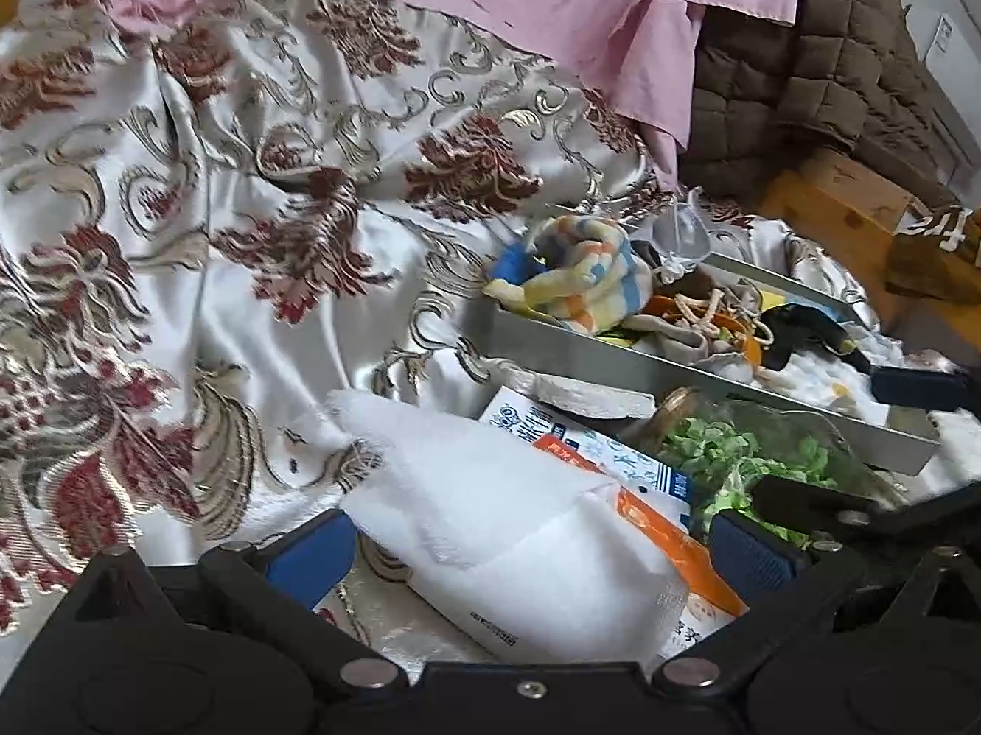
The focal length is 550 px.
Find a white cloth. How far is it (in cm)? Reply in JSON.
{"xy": [495, 523], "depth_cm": 15.3}
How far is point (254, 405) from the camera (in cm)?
20.2
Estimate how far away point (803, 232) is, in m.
0.750
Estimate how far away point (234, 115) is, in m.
0.391
